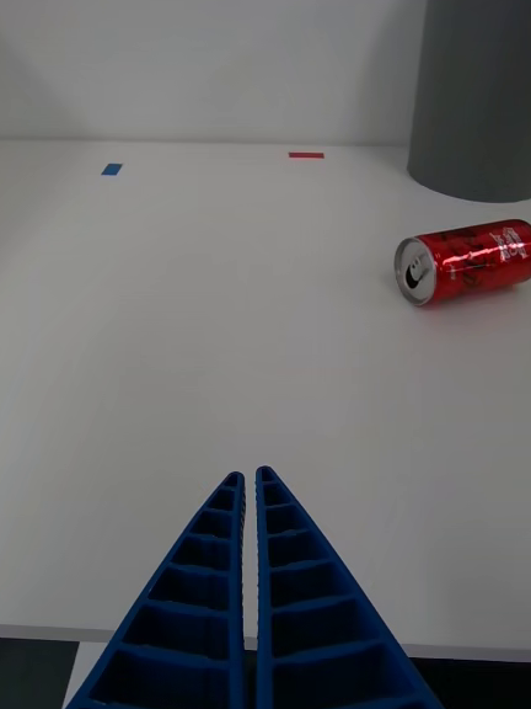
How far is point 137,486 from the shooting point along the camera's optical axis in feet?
0.847

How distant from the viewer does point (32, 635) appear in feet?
0.683

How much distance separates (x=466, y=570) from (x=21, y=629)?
20.1 cm

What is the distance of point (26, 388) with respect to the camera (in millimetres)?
311

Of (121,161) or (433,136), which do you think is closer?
(433,136)

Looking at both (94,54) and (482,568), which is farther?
(94,54)

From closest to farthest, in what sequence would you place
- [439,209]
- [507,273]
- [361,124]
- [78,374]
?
[78,374]
[507,273]
[439,209]
[361,124]

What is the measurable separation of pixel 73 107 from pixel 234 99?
8.49 inches

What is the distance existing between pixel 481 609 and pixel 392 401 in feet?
0.407

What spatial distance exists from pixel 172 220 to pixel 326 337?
8.93 inches

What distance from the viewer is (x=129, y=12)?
1.821ft

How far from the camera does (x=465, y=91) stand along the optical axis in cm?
46.5

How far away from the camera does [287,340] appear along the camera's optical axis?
0.349 metres

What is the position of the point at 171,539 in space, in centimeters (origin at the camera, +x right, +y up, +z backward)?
(-4.6, -9.0, -23.6)

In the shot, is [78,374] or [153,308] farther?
[153,308]

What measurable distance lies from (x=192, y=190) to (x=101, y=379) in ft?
0.990

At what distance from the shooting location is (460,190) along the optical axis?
1.729ft

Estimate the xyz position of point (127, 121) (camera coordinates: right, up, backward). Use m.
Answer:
(-0.186, 0.314, -0.637)

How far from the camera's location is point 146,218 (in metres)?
0.488

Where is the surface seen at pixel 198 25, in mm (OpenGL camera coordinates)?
(-80, 392, -562)

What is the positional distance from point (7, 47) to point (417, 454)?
671mm

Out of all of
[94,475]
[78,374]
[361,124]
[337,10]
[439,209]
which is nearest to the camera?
[94,475]

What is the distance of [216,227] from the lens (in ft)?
1.562
